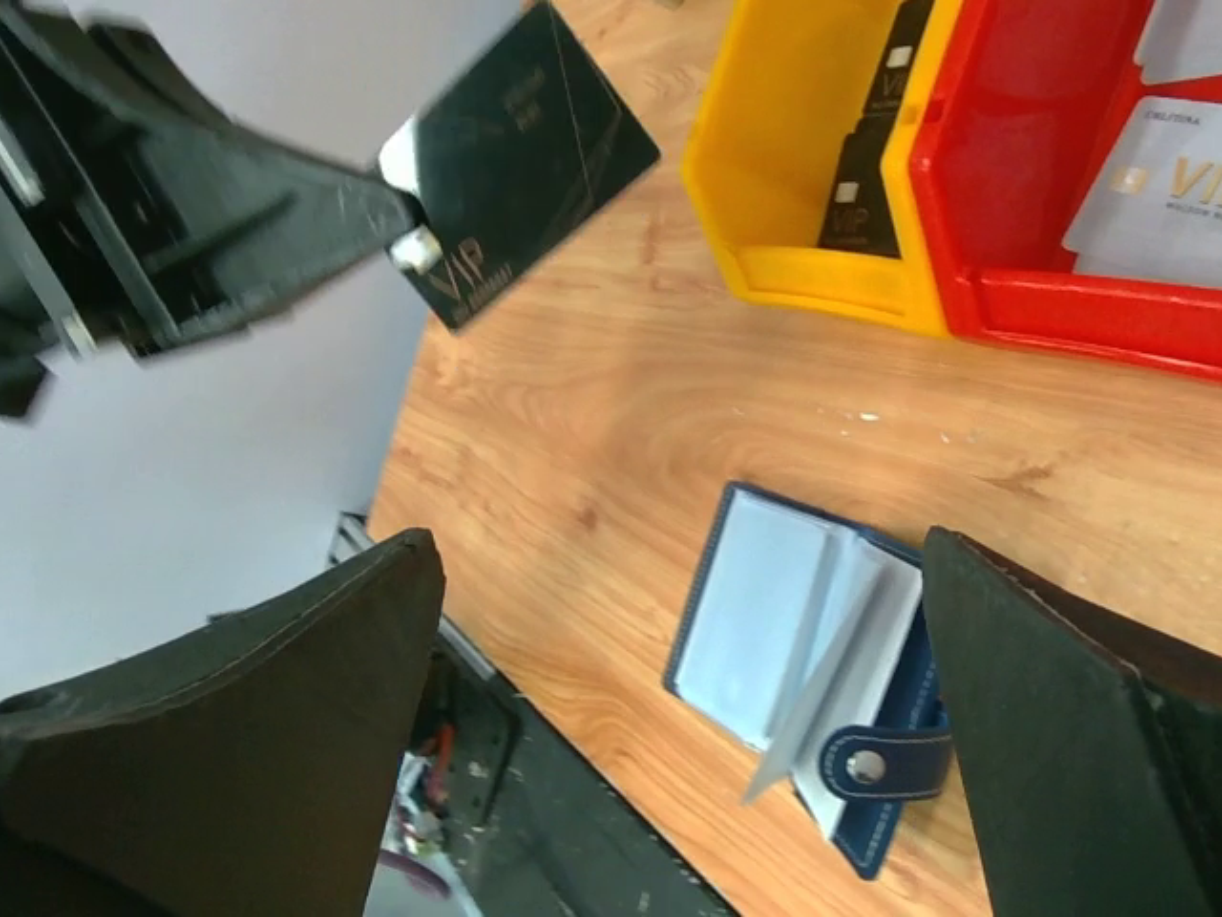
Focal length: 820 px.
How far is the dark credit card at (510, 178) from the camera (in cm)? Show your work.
True size ≈ 4.9 cm
Edge pixels: (442, 99), (562, 240)
Size in pixels = √((562 − 442)² + (240 − 99)²) = 185 px
Depth = focal length × true size ÷ size in pixels = 820 × 4.9 ÷ 185 = 21.7 cm
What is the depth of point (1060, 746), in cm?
9.0
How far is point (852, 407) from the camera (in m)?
0.347
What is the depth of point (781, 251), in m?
0.334
